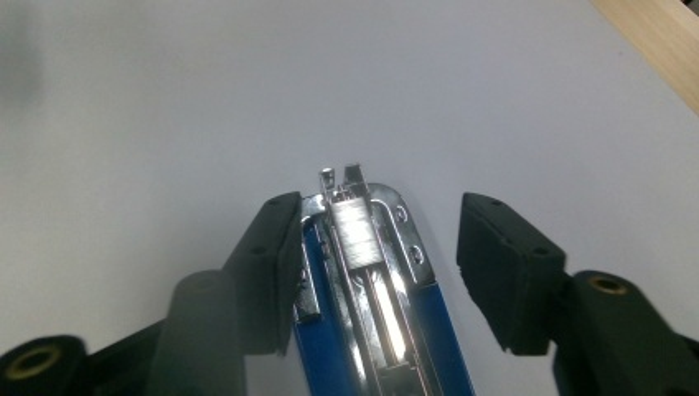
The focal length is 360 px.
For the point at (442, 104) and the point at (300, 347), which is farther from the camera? the point at (442, 104)
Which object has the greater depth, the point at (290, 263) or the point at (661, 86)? the point at (661, 86)
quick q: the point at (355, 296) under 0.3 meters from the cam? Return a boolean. true
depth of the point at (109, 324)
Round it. 0.14 meters
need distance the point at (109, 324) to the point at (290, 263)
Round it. 0.10 meters
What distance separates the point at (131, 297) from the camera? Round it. 0.14 meters
